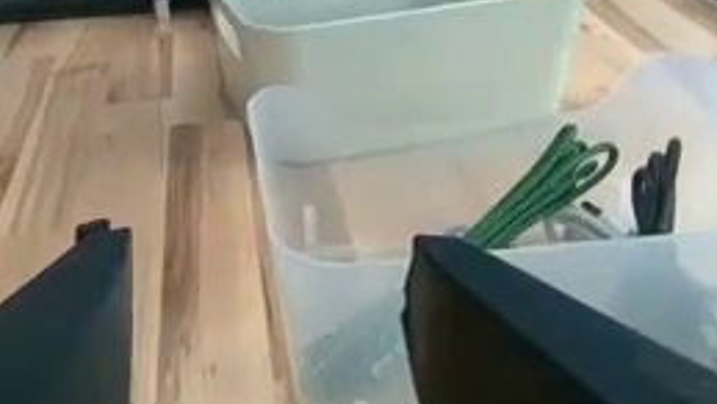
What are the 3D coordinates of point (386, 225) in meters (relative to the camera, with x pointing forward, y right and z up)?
(0.434, 0.011, -0.010)

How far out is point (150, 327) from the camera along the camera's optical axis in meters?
0.36

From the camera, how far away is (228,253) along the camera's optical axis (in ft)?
1.36

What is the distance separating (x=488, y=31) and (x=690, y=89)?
0.382 ft

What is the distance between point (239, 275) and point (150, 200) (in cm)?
8.3

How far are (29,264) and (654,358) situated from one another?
36.9 centimetres

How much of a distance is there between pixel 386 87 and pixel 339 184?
0.06 metres

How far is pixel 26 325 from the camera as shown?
7.5 cm

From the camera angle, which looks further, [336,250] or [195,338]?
[336,250]

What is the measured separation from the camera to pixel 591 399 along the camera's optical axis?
70 millimetres

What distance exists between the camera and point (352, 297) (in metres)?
0.27

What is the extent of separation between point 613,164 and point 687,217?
0.115 feet

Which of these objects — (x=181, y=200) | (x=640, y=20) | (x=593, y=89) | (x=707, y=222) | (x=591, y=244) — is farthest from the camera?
(x=640, y=20)

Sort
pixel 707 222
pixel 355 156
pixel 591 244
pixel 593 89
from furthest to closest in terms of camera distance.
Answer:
pixel 593 89 → pixel 355 156 → pixel 707 222 → pixel 591 244

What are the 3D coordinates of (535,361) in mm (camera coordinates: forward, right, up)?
(77, 14, -13)

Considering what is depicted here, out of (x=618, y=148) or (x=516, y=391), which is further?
(x=618, y=148)

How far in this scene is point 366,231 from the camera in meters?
0.43

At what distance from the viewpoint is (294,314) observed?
28.4cm

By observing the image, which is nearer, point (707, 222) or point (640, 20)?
point (707, 222)

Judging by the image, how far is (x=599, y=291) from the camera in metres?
0.28

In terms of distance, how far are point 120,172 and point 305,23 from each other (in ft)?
0.57

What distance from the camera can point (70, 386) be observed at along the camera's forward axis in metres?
0.07

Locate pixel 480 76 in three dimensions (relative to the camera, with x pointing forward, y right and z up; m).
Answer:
(0.496, 0.063, 0.068)
